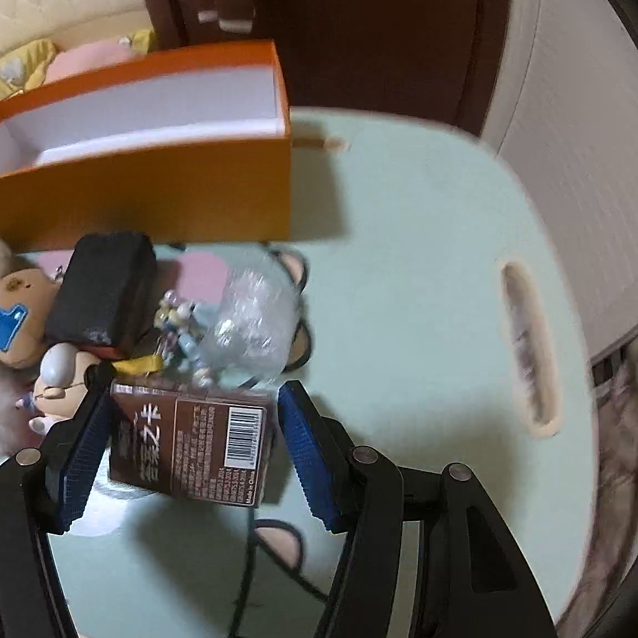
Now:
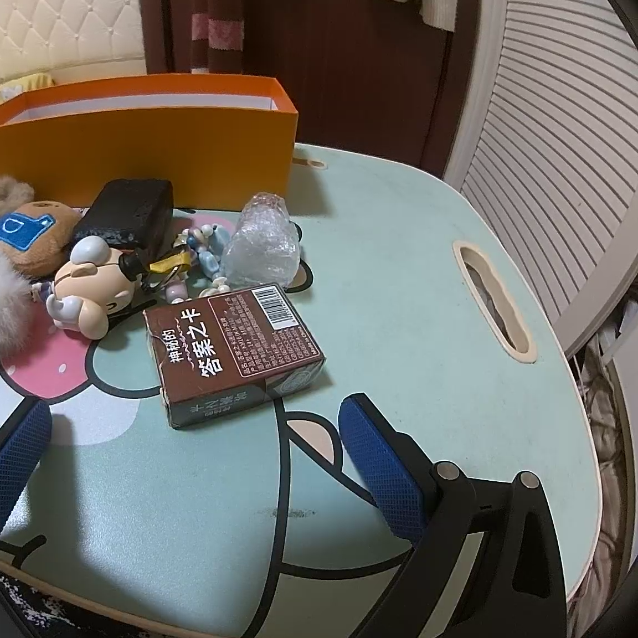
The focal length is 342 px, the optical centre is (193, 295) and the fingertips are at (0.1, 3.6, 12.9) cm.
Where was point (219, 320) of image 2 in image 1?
[176, 432]
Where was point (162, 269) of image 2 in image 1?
[135, 369]
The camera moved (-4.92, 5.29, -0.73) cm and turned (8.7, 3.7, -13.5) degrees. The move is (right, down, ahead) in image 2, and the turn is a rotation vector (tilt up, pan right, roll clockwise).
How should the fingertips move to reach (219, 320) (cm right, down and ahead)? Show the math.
Match in image 1: (176, 432)
Lens distortion: small
Corrected for the turn = (176, 432) rotated by (-8.7, -3.7, 13.5) degrees = (111, 486)
Shift in y = 486 - 320 = 166 px
Pixels from centre = 486 - 295 = 191 px
Depth = (focal length · move down - pixels from centre · move ahead) / shift = (342 · 5.29 - 191 · (-0.73)) / 166 = (1809.18 - (-139.43)) / 166 = 1948.61 / 166 = 11.7 cm
Right of the camera = (x - centre x) · depth / focal length = (219 - 193) · 11.7 / 342 = 0.9 cm
Down from the camera = (y - centre y) · depth / focal length = (320 - 295) · 11.7 / 342 = 0.9 cm
Offset = (right, down, depth) - fingertips = (0.9, 0.9, 11.7) - (0.1, 3.6, 12.9) = (0.8, -2.7, -1.2) cm
If I closed now, would that point be between the fingertips? no
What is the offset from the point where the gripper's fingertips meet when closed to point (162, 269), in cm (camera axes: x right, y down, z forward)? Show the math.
Match in image 1: (135, 369)
Lens distortion: small
Corrected for the turn = (135, 369) rotated by (-8.7, -3.7, 13.5) degrees = (86, 407)
Shift in y = 407 - 269 = 138 px
Pixels from centre = 407 - 295 = 112 px
Depth = (focal length · move down - pixels from centre · move ahead) / shift = (342 · 5.29 - 112 · (-0.73)) / 138 = (1809.18 - (-81.76)) / 138 = 1890.94 / 138 = 13.7 cm
Right of the camera = (x - centre x) · depth / focal length = (162 - 193) · 13.7 / 342 = -1.2 cm
Down from the camera = (y - centre y) · depth / focal length = (269 - 295) · 13.7 / 342 = -1.0 cm
Offset = (right, down, depth) - fingertips = (-1.2, -1.0, 13.7) - (0.1, 3.6, 12.9) = (-1.3, -4.6, 0.8) cm
If I closed now, would that point be between the fingertips? no
